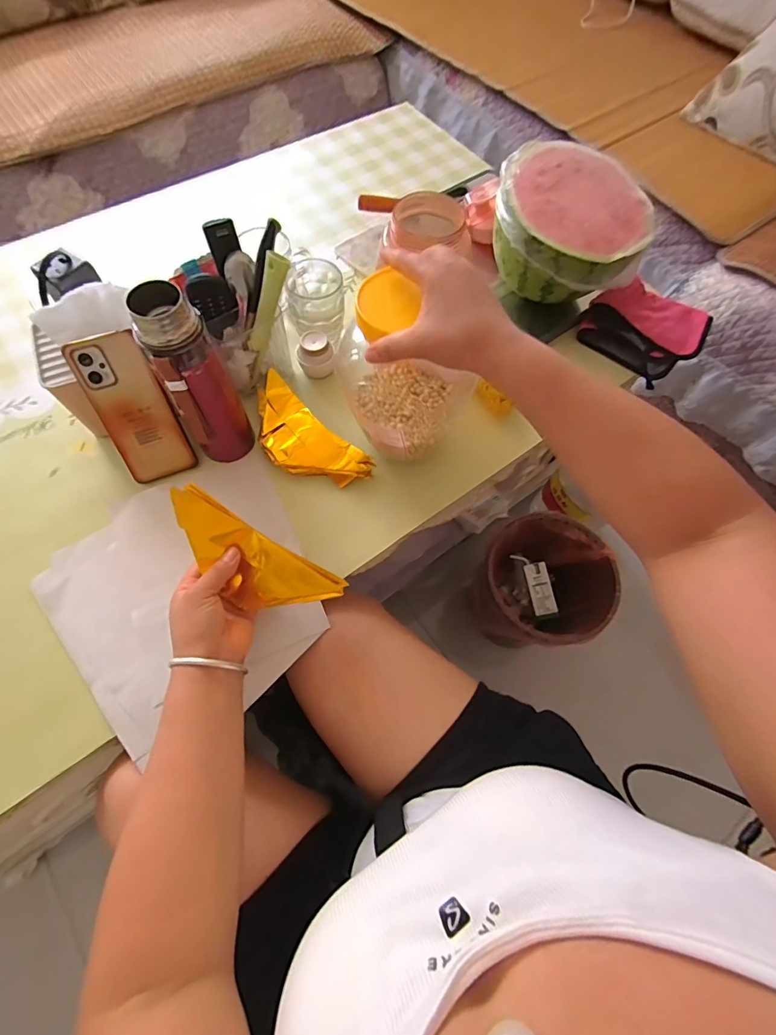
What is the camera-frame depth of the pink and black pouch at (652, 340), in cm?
65.0
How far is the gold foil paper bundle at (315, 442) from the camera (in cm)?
55.1
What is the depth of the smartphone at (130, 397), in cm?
49.8
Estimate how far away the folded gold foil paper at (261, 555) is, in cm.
43.7
